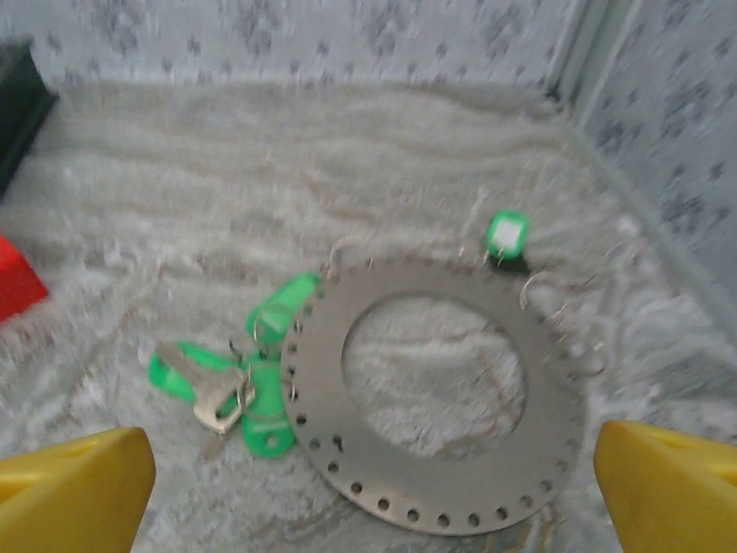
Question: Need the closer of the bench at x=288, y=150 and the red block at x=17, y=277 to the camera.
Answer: It looks like the red block is nearer.

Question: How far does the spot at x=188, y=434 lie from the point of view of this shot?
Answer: Around 181 millimeters.

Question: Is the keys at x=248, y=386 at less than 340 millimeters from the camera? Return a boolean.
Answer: True

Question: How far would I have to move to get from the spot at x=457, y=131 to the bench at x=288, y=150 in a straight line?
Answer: They're about 138 millimeters apart.

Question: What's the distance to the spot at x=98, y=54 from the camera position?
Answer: 396 millimeters or so.

